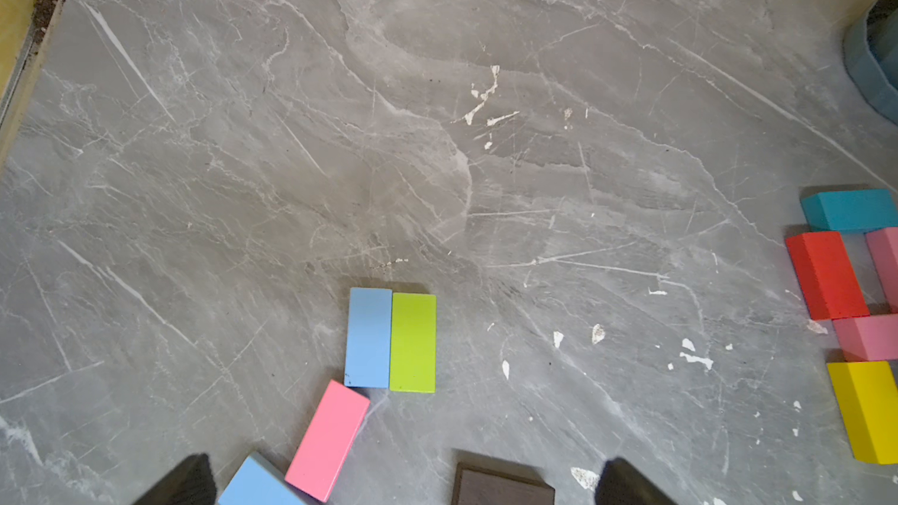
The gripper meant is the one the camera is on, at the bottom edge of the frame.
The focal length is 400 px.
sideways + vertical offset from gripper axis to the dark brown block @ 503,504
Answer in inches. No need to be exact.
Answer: 3 in right / 6 in down
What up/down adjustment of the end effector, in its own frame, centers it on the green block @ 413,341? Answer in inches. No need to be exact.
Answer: 3 in down
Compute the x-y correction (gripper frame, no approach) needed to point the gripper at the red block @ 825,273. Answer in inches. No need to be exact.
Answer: 12 in right / 2 in down
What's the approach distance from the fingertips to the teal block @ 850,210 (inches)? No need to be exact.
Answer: 9 in
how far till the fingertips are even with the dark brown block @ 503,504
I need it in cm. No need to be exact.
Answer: 9 cm
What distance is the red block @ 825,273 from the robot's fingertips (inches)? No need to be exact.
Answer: 15 in
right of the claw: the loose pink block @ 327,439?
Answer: no
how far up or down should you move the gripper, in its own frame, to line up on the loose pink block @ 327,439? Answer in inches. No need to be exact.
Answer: 5 in down
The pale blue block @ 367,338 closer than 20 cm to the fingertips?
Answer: yes
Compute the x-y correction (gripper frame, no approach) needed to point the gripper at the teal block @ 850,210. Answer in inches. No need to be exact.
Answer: 14 in right / 1 in down
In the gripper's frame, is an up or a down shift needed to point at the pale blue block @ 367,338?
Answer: down
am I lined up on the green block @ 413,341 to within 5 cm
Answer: no
